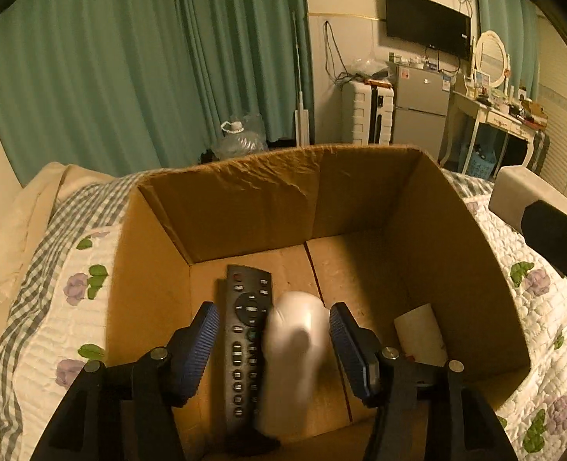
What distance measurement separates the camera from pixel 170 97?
128.8 cm

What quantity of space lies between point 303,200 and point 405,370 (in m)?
0.142

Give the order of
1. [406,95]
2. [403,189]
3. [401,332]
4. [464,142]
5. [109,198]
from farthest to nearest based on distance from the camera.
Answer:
[464,142], [406,95], [109,198], [403,189], [401,332]

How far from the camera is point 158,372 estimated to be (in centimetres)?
6.0

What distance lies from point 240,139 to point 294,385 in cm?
135.3

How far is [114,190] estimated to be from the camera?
0.336 m

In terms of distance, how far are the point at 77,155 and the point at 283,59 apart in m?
1.557

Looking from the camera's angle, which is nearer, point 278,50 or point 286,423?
point 286,423

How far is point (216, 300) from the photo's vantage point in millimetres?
196

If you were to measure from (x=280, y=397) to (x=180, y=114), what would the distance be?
1.779 m

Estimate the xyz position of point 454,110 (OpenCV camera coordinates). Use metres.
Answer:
(1.358, -0.977, 1.361)

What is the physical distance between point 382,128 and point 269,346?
1565 millimetres

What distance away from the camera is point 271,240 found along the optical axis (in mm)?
214

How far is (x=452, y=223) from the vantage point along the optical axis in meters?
0.143

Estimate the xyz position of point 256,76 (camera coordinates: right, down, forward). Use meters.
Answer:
(-0.202, -1.234, 1.611)

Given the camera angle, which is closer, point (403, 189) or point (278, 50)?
point (403, 189)

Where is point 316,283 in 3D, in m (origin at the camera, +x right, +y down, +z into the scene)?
(0.030, 0.048, 0.211)

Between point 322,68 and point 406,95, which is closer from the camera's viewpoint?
point 406,95

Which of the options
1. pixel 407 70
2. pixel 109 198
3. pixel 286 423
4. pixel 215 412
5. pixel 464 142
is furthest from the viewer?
pixel 464 142

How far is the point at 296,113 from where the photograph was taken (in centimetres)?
178.0

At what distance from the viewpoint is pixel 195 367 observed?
2.89 inches

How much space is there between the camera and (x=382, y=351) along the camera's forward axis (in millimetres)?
73

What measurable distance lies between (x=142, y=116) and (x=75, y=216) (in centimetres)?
104.4
